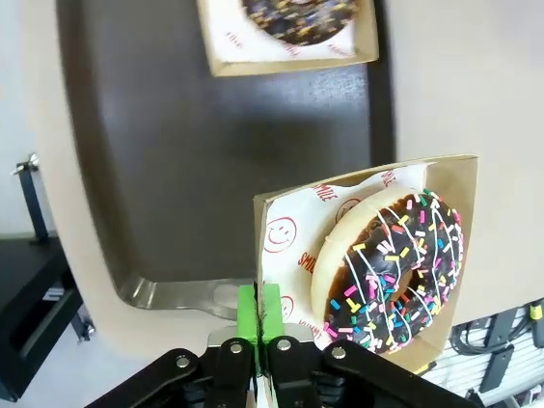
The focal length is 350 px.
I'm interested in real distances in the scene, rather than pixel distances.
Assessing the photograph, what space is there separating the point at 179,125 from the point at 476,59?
0.980ft

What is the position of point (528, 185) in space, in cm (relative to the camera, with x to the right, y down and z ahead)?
(30.6, -2.0, 33.8)

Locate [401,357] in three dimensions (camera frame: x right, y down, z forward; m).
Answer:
(0.084, 0.099, 0.200)

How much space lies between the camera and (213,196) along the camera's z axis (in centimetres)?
32.8

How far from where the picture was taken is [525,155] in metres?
0.33

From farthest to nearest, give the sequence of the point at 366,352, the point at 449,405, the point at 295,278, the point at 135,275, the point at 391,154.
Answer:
1. the point at 135,275
2. the point at 391,154
3. the point at 295,278
4. the point at 366,352
5. the point at 449,405

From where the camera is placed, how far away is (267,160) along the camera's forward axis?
0.32 meters

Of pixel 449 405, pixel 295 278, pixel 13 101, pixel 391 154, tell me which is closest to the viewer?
pixel 449 405

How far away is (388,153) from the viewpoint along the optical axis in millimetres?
298

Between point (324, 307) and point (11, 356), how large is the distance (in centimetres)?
101.4

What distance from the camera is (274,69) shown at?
0.26m

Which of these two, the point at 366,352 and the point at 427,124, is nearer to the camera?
the point at 366,352

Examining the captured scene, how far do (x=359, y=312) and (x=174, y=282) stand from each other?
0.26 meters

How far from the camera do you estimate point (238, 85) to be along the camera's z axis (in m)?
0.29

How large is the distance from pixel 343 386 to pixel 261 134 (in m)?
0.25

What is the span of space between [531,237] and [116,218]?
1.632ft

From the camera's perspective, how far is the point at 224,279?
0.36m

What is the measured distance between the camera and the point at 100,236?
315mm

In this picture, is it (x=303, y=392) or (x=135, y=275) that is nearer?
(x=303, y=392)

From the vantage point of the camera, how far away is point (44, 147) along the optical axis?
0.31m

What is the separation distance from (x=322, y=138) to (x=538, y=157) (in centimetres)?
27.1

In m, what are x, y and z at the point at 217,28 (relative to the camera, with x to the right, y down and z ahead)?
(-0.044, -0.142, 0.255)

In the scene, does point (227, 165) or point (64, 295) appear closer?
point (227, 165)
